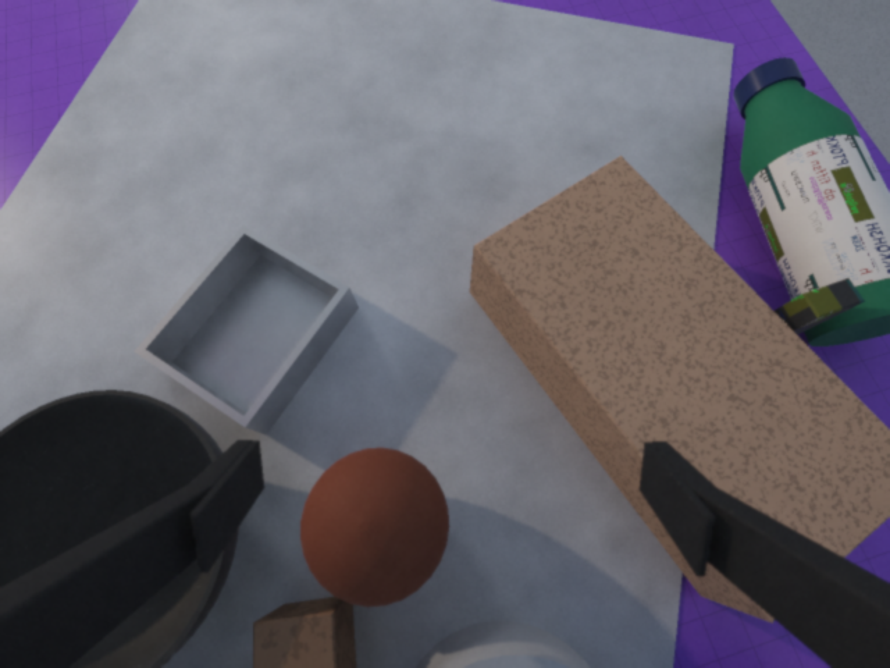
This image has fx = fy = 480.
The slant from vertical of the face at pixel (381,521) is 80 deg.
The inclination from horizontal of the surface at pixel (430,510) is 53 deg.
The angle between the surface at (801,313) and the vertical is 0 deg.
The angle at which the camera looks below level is 71 deg.
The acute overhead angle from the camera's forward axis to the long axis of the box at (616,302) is 32 deg.
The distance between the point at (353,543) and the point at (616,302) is 5.2in.
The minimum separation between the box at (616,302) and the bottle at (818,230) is 1.1in.
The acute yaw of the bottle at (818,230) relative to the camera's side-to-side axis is 83 deg.
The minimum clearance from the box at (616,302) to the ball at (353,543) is 2.6in.
